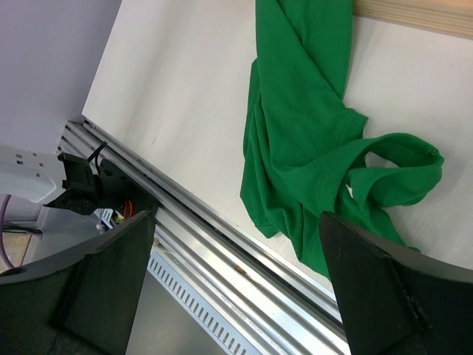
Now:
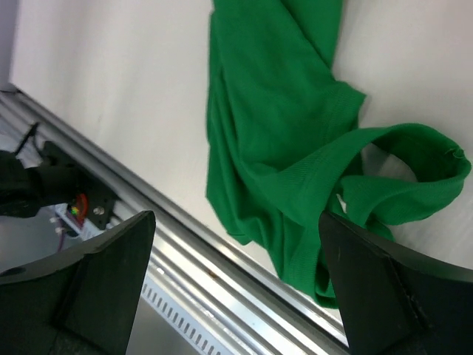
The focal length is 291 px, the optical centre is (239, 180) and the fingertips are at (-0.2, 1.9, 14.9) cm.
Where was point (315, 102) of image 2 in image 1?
[330, 122]
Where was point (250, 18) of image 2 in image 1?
[284, 62]
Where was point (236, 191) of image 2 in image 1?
[266, 189]
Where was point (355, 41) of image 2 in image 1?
[360, 81]
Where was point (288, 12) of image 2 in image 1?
[310, 60]
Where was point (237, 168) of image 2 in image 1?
[267, 171]
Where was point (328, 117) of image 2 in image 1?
[339, 133]
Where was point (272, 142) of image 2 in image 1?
[296, 150]
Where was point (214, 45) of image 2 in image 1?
[256, 80]
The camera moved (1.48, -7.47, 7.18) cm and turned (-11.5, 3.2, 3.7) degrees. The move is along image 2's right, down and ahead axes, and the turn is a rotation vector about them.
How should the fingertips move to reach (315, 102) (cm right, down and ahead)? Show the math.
Same point in image 1: (330, 122)
Lens distortion: small
With the camera's turn undone = (330, 122) rotated by (11.5, -3.2, -3.7) degrees = (312, 54)
Parallax in y = 54 - 102 = -48 px
Pixels from centre = 54 - 180 = -126 px
Depth = (focal length * move down - pixels from centre * move ahead) / parallax = (291 * (-7.47) - (-126) * 7.18) / (-48) = (-2173.77 - (-904.68)) / (-48) = -1269.09 / (-48) = 26.4 cm
Right of the camera = (x - centre x) * depth / focal length = (315 - 239) * 26.4 / 291 = 6.9 cm
Down from the camera = (y - centre y) * depth / focal length = (102 - 180) * 26.4 / 291 = -7.1 cm
Offset = (right, down, depth) - fingertips = (6.9, -7.1, 26.4) - (-0.2, 1.9, 14.9) = (7.1, -9.0, 11.5) cm
Is that point where the fingertips would close? no
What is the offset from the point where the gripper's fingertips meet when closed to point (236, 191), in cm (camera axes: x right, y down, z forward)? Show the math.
Same point in image 1: (266, 189)
Lens distortion: small
With the camera's turn undone = (266, 189) rotated by (11.5, -3.2, -3.7) degrees = (249, 129)
Parallax in y = 129 - 191 = -62 px
Pixels from centre = 129 - 180 = -51 px
Depth = (focal length * move down - pixels from centre * move ahead) / parallax = (291 * (-7.47) - (-51) * 7.18) / (-62) = (-2173.77 - (-366.18)) / (-62) = -1807.59 / (-62) = 29.2 cm
Right of the camera = (x - centre x) * depth / focal length = (236 - 239) * 29.2 / 291 = -0.3 cm
Down from the camera = (y - centre y) * depth / focal length = (191 - 180) * 29.2 / 291 = 1.1 cm
Offset = (right, down, depth) - fingertips = (-0.3, 1.1, 29.2) - (-0.2, 1.9, 14.9) = (-0.1, -0.8, 14.3) cm
Is that point where the fingertips would close? no
